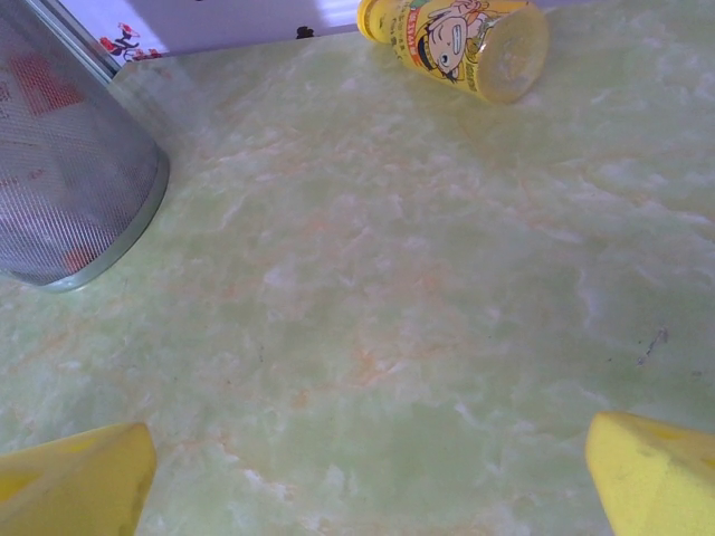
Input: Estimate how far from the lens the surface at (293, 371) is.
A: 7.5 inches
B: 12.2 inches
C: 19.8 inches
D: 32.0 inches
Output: B
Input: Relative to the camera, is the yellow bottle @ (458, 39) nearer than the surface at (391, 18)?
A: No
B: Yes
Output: B
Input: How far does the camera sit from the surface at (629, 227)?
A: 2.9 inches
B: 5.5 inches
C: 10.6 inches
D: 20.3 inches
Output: C
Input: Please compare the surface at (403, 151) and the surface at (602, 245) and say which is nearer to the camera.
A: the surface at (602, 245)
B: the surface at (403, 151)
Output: A
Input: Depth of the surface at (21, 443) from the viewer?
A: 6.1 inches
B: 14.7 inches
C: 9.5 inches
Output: B
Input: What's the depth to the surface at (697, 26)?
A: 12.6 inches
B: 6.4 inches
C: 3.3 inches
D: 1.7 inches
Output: A
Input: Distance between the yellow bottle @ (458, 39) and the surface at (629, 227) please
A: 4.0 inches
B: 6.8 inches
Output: B
